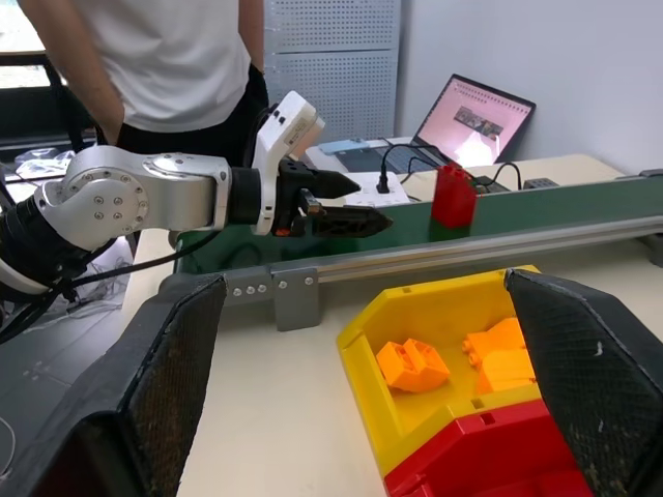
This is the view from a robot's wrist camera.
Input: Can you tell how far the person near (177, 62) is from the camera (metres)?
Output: 0.774 m
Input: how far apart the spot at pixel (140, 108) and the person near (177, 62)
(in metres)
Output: 0.117 m
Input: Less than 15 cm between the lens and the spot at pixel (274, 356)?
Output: no
